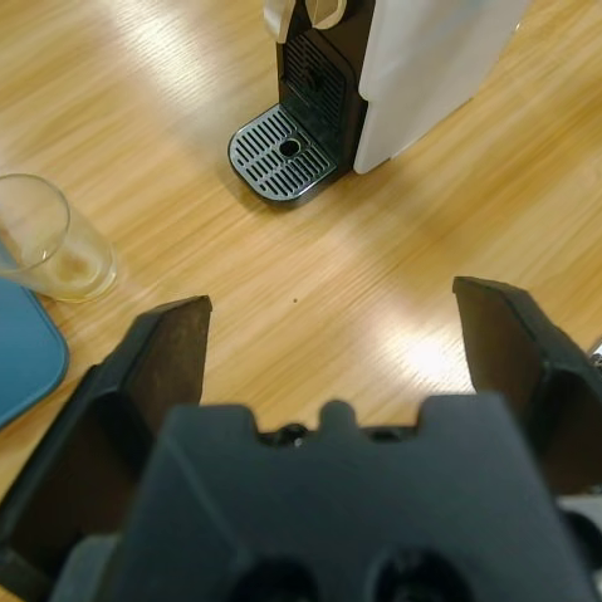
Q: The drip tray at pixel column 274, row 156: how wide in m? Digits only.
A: 0.082
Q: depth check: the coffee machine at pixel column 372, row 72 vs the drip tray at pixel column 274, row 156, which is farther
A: drip tray
